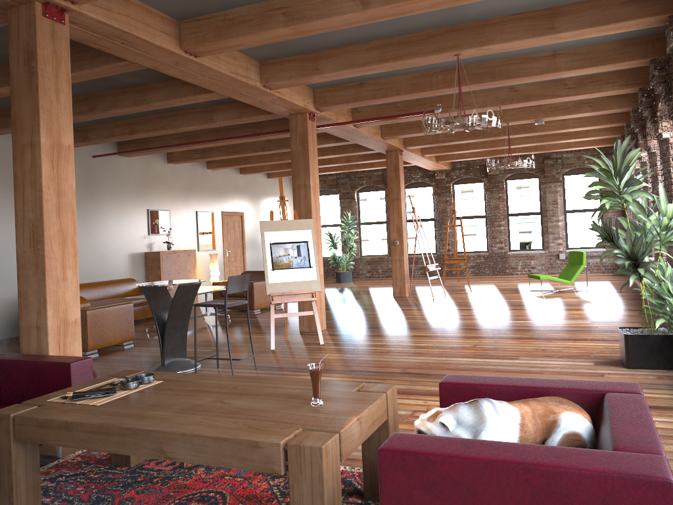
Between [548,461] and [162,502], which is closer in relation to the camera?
[548,461]

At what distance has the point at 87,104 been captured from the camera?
7.82m

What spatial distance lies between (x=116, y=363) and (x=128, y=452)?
455 cm

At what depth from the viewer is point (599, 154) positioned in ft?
49.6

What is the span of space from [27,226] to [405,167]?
13.8 metres

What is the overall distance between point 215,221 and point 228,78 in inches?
328

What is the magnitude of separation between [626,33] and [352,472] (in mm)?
5656

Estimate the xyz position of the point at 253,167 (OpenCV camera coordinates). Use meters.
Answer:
(-2.18, -1.53, 15.29)

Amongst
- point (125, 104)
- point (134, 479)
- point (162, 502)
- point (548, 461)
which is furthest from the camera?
point (125, 104)

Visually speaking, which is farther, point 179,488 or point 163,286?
point 163,286

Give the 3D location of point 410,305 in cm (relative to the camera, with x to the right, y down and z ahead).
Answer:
(136, 147, 1069)

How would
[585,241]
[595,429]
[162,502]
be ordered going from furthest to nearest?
[585,241]
[162,502]
[595,429]

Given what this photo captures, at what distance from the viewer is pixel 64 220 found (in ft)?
13.9

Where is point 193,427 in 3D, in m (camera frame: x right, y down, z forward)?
(-0.59, 0.83, 2.38)

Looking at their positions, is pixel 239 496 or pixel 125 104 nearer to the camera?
pixel 239 496

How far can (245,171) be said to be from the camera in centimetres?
1539

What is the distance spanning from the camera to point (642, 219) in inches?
214

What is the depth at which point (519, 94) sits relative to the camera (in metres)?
8.46

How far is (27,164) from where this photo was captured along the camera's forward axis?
13.6 ft

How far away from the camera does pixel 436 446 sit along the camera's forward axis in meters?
1.91

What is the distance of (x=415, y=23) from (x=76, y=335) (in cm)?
418

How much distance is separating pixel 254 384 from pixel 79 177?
8.74 metres

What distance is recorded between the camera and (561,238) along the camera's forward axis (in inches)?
611
